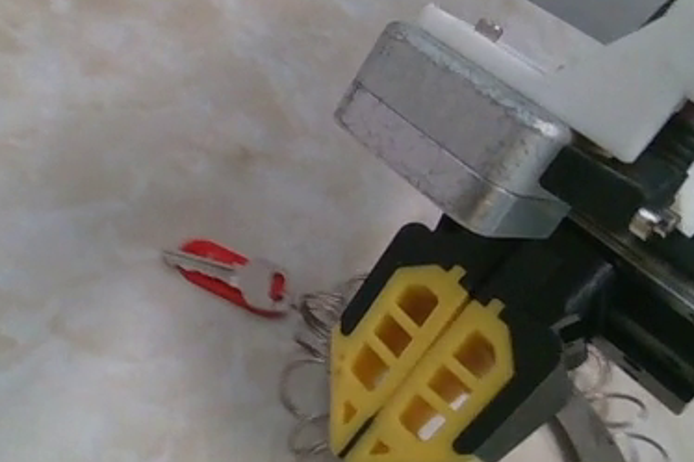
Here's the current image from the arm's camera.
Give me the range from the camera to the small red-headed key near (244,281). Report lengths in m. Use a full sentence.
From the lens, the small red-headed key near (244,281) is about 0.290 m away.
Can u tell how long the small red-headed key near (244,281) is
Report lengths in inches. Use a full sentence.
Measured end to end, the small red-headed key near (244,281) is approximately 1.9 in.
